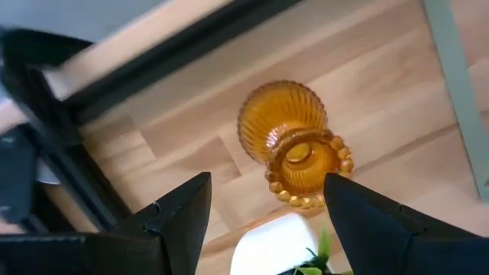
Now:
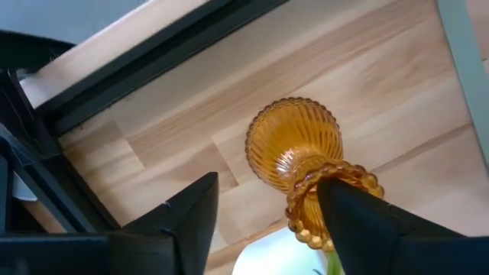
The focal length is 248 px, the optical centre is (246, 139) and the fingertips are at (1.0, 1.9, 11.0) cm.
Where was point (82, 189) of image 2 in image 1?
[97, 176]
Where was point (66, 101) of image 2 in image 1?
[87, 95]
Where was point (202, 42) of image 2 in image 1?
[209, 45]
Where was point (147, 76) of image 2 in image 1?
[159, 74]
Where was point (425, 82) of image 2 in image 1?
[416, 84]
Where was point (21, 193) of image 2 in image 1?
[45, 177]
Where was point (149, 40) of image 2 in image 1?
[163, 43]
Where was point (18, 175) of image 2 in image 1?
[43, 161]
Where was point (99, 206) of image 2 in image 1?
[113, 193]
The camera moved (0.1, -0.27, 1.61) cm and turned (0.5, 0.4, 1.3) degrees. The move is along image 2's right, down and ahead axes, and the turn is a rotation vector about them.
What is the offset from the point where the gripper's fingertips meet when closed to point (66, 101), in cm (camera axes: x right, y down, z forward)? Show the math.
In image 1: (87, 95)
Lens distortion: small
Without the rotation = (87, 95) rotated by (-0.5, -0.4, -1.3) degrees = (84, 101)
Parallax in x = 84 - 66 = 18 px
Pixels from centre = 84 - 246 = -162 px
Depth = (focal length * move right - pixels from centre * move ahead) / parallax = (248 * 0.1 - (-162) * 1.61) / 18 = (24.8 - (-260.82)) / 18 = 285.62 / 18 = 15.9 cm
Right of the camera ~ -11.7 cm
Down from the camera ~ -2.5 cm
Offset = (right, down, depth) - fingertips = (-11.7, -2.5, 15.9) - (1.0, 1.9, 11.0) = (-12.7, -4.4, 4.9) cm
Between the fingers? no
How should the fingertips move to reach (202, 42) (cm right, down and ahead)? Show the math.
In image 1: (209, 45)
Lens distortion: small
Without the rotation = (209, 45) rotated by (-0.5, -0.4, -1.3) degrees = (205, 48)
Parallax in y = 48 - 42 = 6 px, too small to triangulate
Estimated depth ~ 15.3 cm
Right of the camera = (x - centre x) * depth / focal length = (202 - 246) * 15.3 / 248 = -2.7 cm
Down from the camera = (y - centre y) * depth / focal length = (42 - 139) * 15.3 / 248 = -6.0 cm
Offset = (right, down, depth) - fingertips = (-2.7, -6.0, 15.3) - (1.0, 1.9, 11.0) = (-3.7, -7.9, 4.3) cm
Between the fingers? no
